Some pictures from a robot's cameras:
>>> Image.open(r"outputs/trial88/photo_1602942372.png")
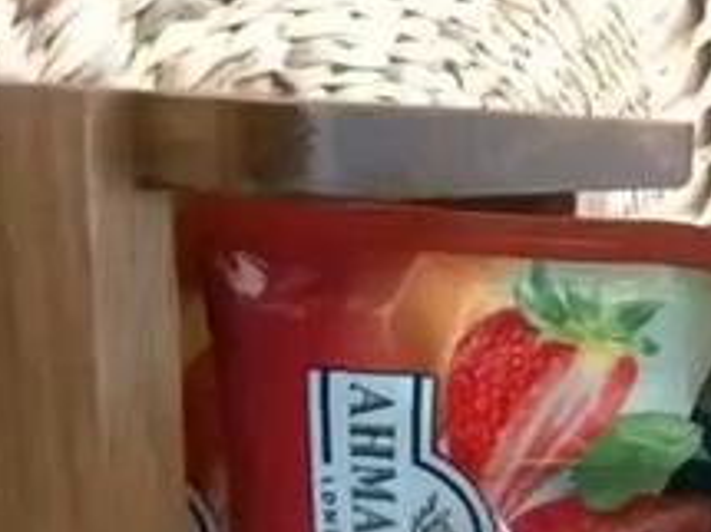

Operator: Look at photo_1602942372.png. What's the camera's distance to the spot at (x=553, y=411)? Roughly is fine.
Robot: The depth is 10 centimeters.
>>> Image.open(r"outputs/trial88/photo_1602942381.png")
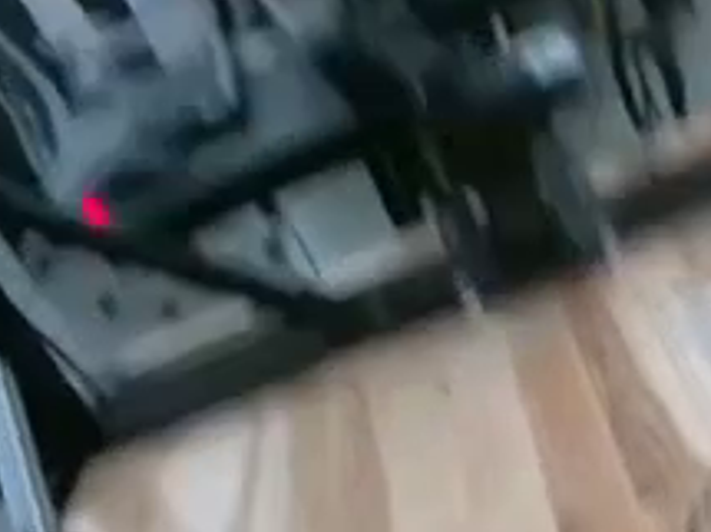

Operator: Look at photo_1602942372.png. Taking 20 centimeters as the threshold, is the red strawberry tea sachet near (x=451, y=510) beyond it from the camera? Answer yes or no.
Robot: no
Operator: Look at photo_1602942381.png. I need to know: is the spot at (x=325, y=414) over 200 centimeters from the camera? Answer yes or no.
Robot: no
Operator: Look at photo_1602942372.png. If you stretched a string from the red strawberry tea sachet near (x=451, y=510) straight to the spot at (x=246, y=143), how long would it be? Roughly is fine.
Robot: Just about 4 centimeters.
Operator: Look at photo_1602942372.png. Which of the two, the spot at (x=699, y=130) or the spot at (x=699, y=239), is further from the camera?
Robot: Farther: the spot at (x=699, y=130)
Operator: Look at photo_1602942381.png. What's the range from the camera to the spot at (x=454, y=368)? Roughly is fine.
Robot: Roughly 72 centimeters.
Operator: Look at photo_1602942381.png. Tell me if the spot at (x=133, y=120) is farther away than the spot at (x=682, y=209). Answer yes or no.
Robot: yes
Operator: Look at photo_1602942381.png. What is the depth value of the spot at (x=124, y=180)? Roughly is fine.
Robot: I'd estimate 119 centimeters.
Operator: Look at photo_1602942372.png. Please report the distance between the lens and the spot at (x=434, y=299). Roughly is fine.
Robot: Roughly 10 centimeters.
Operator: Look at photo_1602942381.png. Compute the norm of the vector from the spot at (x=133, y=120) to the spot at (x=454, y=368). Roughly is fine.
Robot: Close to 75 centimeters.
